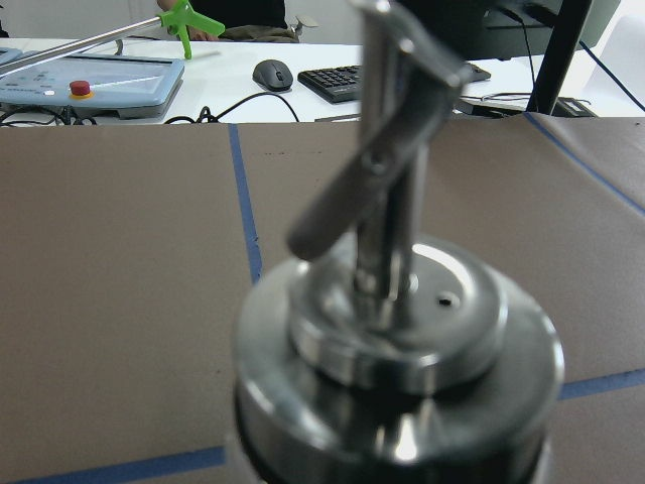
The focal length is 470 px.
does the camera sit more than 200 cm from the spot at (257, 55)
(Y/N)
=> N.
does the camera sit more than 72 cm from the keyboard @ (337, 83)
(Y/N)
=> Y.
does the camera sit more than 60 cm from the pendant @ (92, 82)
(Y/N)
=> Y.
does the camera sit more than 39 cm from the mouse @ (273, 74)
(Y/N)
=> Y.
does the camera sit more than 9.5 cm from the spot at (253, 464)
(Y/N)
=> Y.
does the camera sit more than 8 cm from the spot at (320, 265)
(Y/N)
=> Y.
